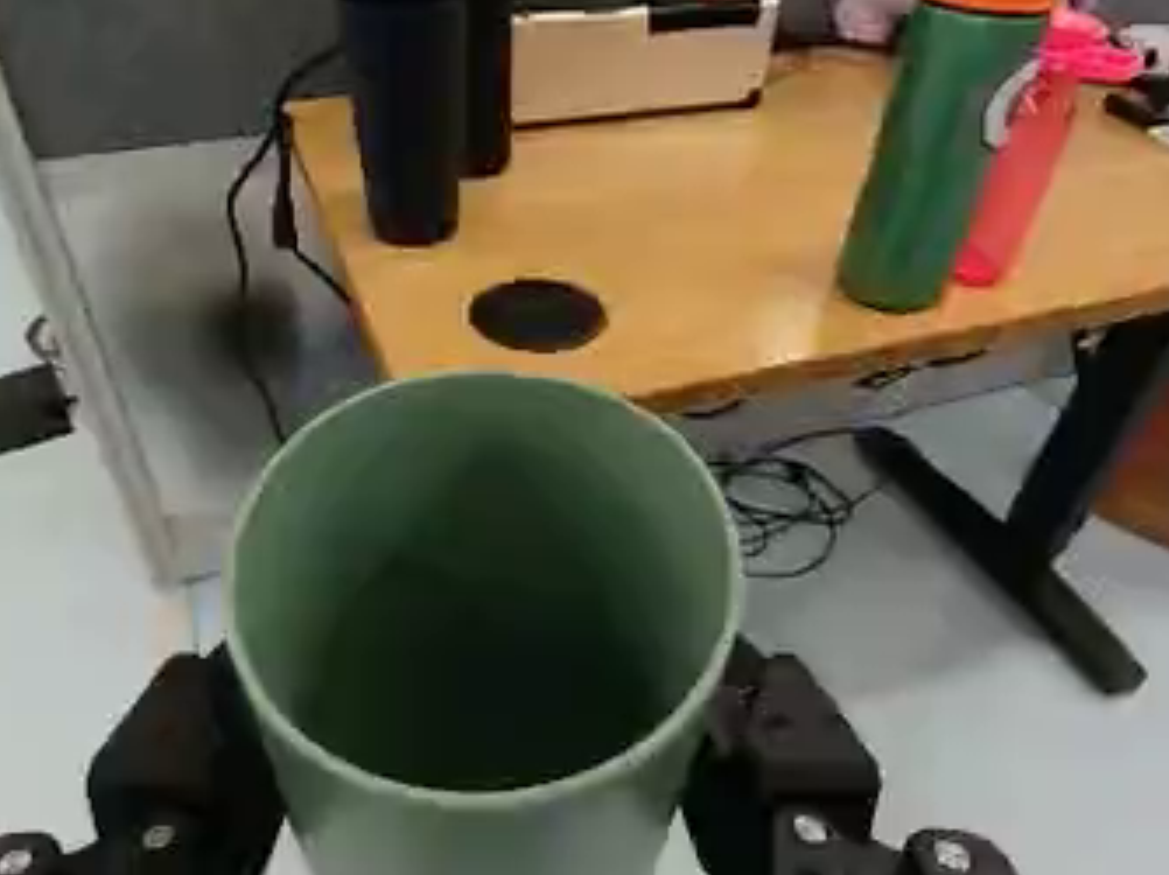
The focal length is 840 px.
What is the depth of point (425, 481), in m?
0.160
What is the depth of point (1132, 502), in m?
1.384
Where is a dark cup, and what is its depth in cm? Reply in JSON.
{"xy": [400, 22], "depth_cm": 53.3}
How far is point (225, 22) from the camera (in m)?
0.884
